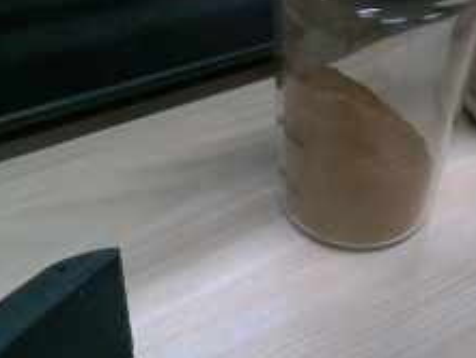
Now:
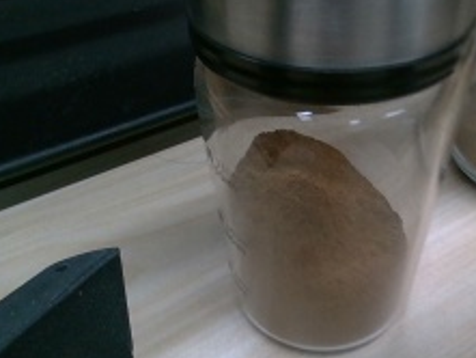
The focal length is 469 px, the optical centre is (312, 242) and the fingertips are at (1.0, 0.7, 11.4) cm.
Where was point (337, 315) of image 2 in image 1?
[371, 215]
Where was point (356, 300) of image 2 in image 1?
[387, 203]
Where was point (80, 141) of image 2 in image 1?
[130, 83]
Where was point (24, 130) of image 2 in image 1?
[83, 73]
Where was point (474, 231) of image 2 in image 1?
out of view
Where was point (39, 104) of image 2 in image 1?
[94, 53]
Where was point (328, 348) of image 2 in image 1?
[363, 245]
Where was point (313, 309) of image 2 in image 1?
[351, 208]
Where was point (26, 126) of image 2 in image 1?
[85, 70]
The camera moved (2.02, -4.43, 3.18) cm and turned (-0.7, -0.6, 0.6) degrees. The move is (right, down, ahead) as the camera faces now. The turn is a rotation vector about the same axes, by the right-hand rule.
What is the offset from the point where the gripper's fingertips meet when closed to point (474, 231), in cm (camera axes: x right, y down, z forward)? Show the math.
Match in image 1: out of view, so can't triangulate
Estimated depth: about 24.5 cm
Right of the camera = (x - centre x) * depth / focal length = (474 - 312) * 24.5 / 469 = 8.5 cm
Down from the camera = (y - centre y) * depth / focal length = (231 - 242) * 24.5 / 469 = -0.6 cm
Offset = (right, down, depth) - fingertips = (8.5, -0.6, 24.5) - (1.0, 0.7, 11.4) = (7.5, -1.3, 13.1) cm
Would the fingertips close on that exact spot? no
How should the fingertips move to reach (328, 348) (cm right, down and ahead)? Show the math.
Match in image 1: (363, 245)
Lens distortion: small
Corrected for the turn = (363, 245) rotated by (0.7, 0.6, -0.6) degrees = (368, 239)
Parallax in y = 239 - 348 = -109 px
Pixels from centre = 239 - 242 = -3 px
Depth = (focal length * move down - pixels from centre * move ahead) / parallax = (469 * (-4.43) - (-3) * 3.18) / (-109) = (-2077.67 - (-9.54)) / (-109) = -2068.13 / (-109) = 19.0 cm
Right of the camera = (x - centre x) * depth / focal length = (328 - 312) * 19.0 / 469 = 0.6 cm
Down from the camera = (y - centre y) * depth / focal length = (348 - 242) * 19.0 / 469 = 4.3 cm
Offset = (right, down, depth) - fingertips = (0.6, 4.3, 19.0) - (1.0, 0.7, 11.4) = (-0.4, 3.6, 7.6) cm
Would the fingertips close on that exact spot? no
